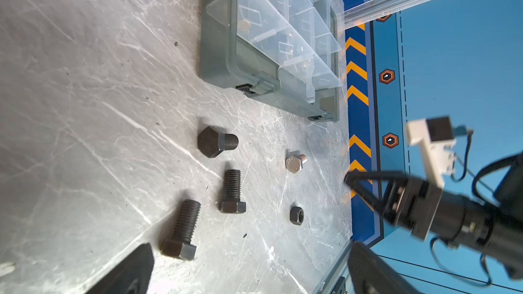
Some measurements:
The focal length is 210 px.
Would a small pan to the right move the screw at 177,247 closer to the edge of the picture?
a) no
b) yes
b

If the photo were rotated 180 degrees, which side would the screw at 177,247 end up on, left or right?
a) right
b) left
a

